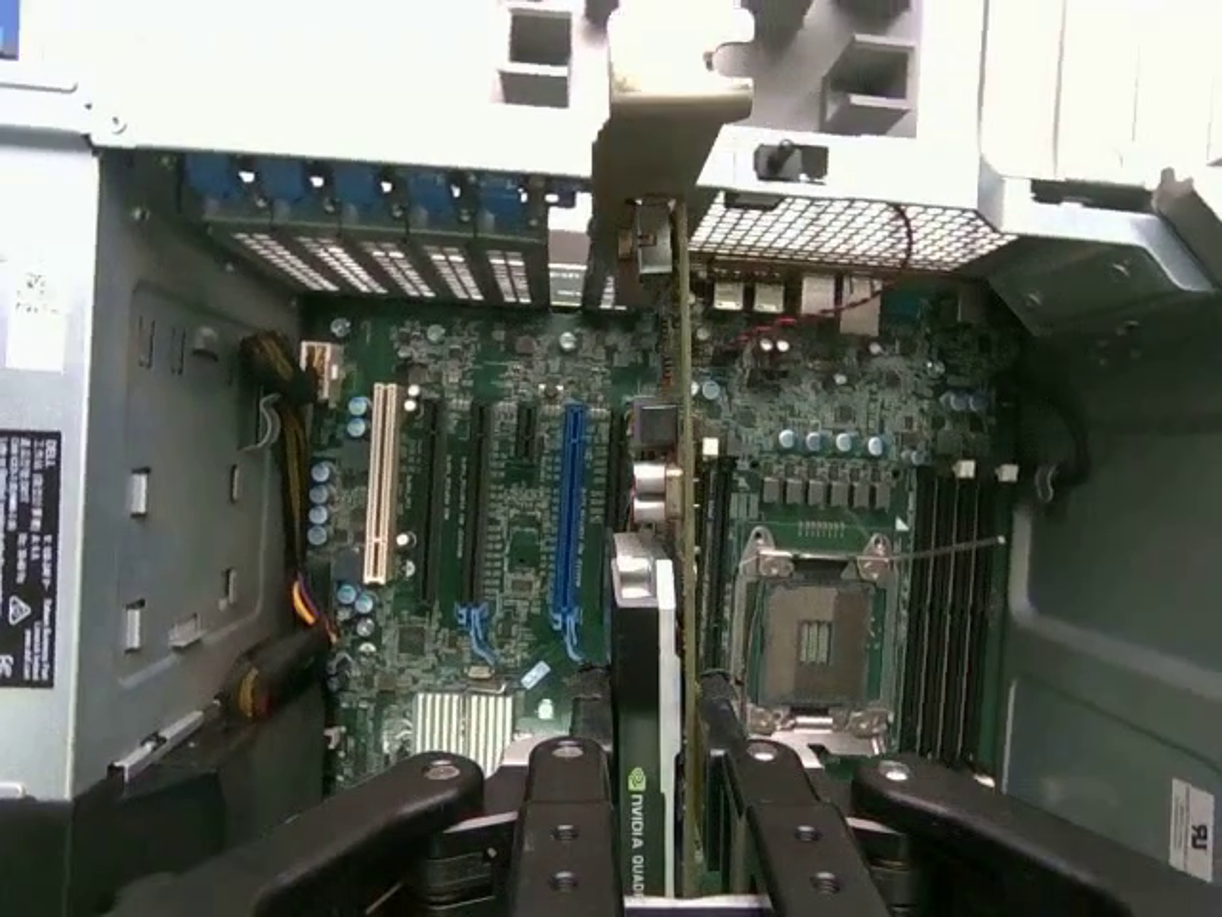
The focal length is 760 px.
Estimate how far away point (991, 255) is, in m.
0.28
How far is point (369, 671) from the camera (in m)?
0.33
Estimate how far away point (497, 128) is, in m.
0.19
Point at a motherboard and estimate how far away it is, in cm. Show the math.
Position in the image: (489, 438)
Edge pixels: (310, 544), (995, 510)
Apparent size = √((995 - 310)² + (544 - 510)²) = 686 px
Actual size ≈ 31.0 cm
Distance = focal length · actual size / apparent size = 760 · 31.0 / 686 = 34.3 cm
